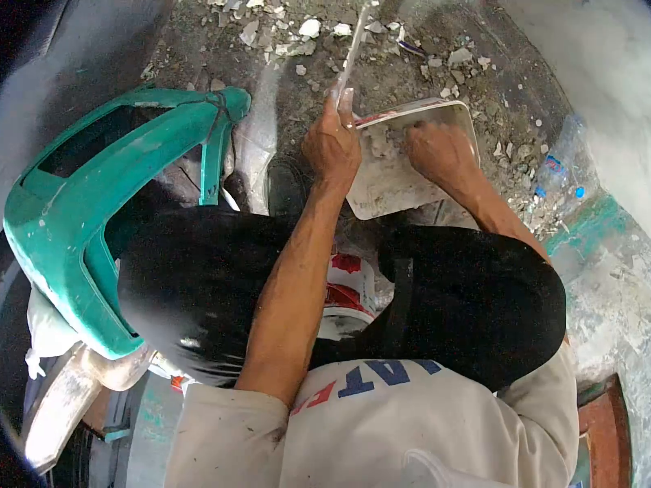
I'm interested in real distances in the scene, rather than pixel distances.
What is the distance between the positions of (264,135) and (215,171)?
0.432 ft

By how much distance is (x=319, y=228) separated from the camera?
32.4 centimetres

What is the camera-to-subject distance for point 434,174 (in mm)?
315

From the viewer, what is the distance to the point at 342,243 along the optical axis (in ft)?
2.23

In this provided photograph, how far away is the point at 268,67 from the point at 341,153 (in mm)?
270

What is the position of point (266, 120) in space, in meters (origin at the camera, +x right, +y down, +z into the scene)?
(-0.128, -0.257, 0.473)

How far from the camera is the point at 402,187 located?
1.521 ft

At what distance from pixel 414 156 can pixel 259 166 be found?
0.35m

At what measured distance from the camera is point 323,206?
33.1cm

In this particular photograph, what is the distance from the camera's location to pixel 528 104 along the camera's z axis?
343 mm

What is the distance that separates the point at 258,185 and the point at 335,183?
0.970 ft

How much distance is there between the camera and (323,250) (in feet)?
1.07

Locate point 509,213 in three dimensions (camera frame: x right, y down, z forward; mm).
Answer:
(242, -43, 265)

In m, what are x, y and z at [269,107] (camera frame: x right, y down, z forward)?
(-0.122, -0.280, 0.454)

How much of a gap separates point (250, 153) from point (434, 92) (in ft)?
1.34

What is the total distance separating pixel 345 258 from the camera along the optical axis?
0.68 metres

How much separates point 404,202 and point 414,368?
31.1 cm

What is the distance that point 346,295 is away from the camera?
1.908 ft
